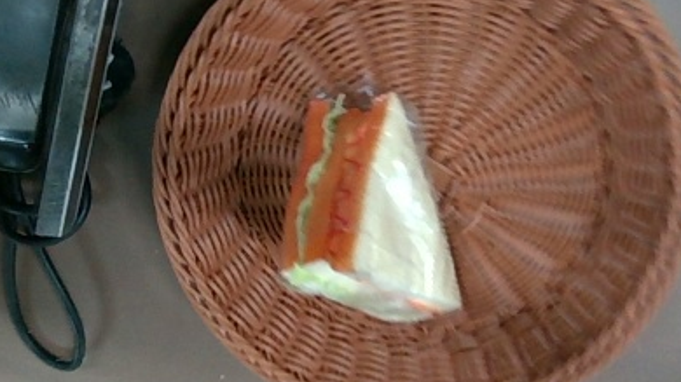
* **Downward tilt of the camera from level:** 71°
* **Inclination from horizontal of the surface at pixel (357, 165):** 67°
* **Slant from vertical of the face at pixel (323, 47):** 83°
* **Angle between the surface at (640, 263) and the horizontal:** 64°
